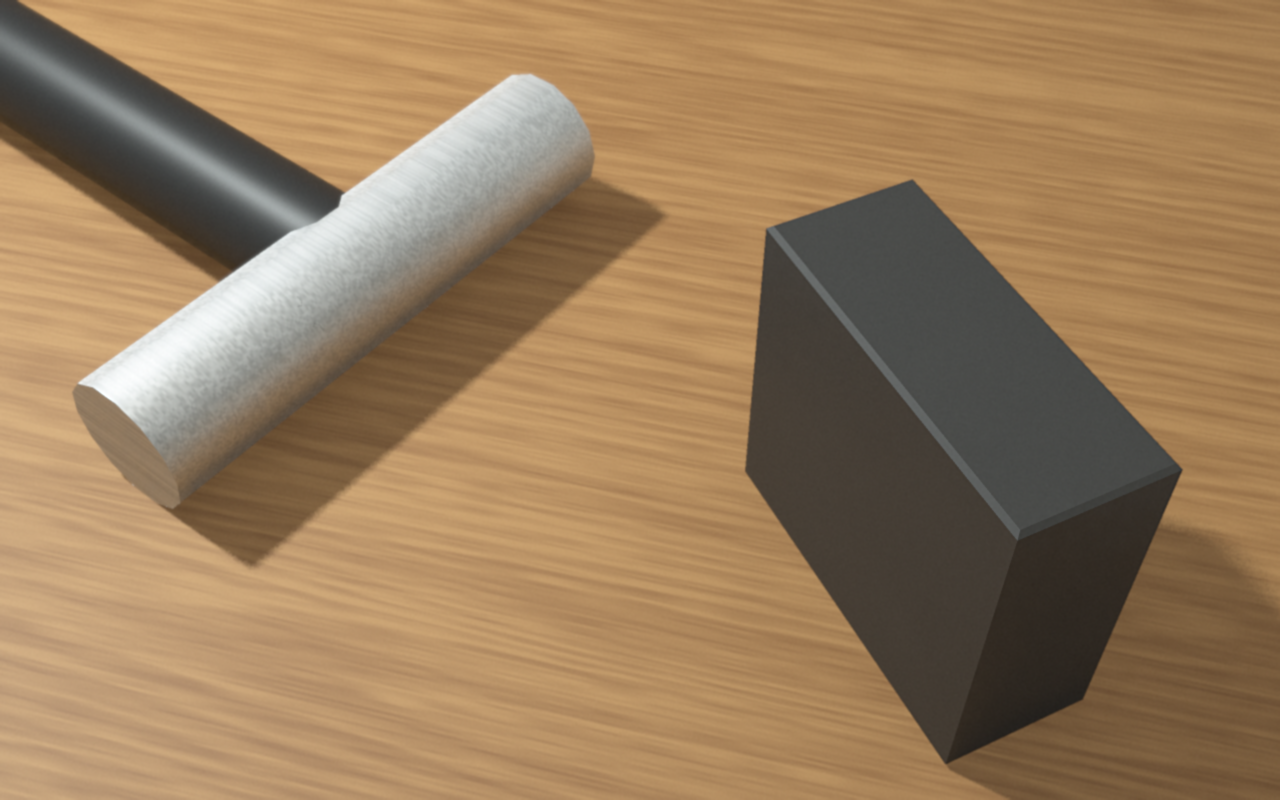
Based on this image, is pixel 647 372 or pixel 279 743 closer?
pixel 279 743

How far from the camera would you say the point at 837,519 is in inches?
9.41

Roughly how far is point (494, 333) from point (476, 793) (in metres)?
0.10

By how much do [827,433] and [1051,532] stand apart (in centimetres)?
4.8

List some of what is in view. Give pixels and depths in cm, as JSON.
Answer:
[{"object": "box", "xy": [945, 465], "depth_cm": 19.9}]

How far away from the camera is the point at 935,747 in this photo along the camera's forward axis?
234 millimetres

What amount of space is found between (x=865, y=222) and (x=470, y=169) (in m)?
0.09

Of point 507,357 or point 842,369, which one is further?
point 507,357

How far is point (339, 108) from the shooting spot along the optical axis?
0.34 metres

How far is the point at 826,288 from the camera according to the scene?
0.713ft

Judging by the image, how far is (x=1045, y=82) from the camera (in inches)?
13.72

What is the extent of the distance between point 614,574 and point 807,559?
0.109 feet

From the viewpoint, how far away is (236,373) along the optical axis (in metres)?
0.26

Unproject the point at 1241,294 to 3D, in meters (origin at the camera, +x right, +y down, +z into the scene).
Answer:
(0.121, -0.021, 0.302)

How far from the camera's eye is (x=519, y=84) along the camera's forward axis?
304 mm

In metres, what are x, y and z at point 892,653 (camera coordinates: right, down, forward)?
(0.040, 0.040, 0.237)

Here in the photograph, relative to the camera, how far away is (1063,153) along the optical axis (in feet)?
1.09

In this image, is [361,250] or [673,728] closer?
[673,728]
